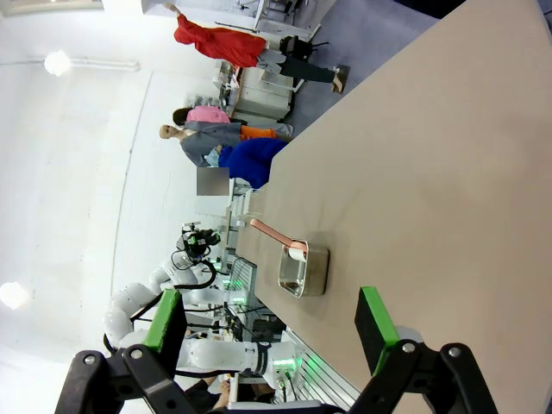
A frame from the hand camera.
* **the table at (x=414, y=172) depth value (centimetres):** 44.2
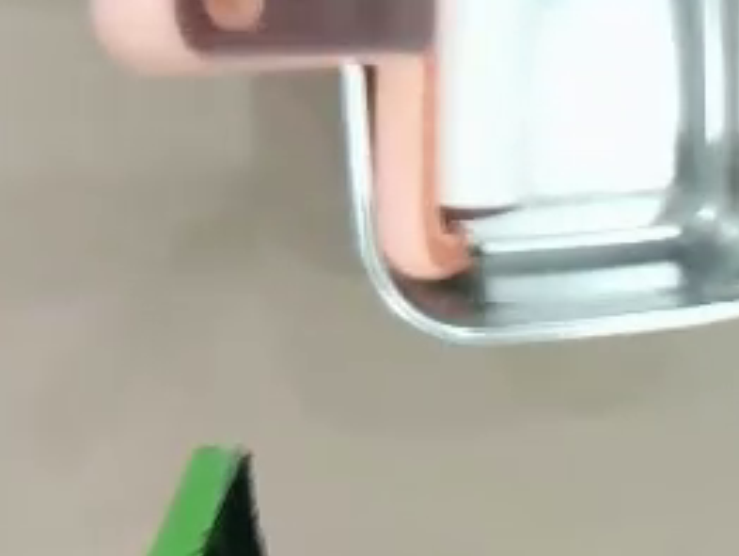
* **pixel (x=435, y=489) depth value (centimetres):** 33.3
